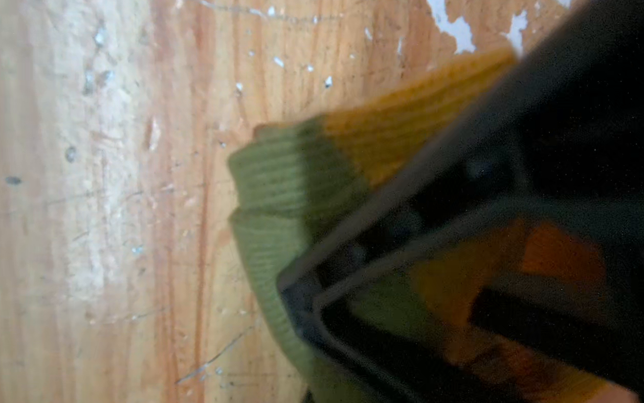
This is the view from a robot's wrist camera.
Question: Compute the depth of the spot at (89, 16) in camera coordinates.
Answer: 8.3 cm

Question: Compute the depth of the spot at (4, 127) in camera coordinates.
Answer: 8.6 cm

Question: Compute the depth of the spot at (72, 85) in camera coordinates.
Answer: 8.6 cm

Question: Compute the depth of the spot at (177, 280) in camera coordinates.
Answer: 10.0 cm

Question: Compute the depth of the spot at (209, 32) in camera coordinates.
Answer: 8.8 cm

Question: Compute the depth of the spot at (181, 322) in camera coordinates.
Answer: 10.2 cm

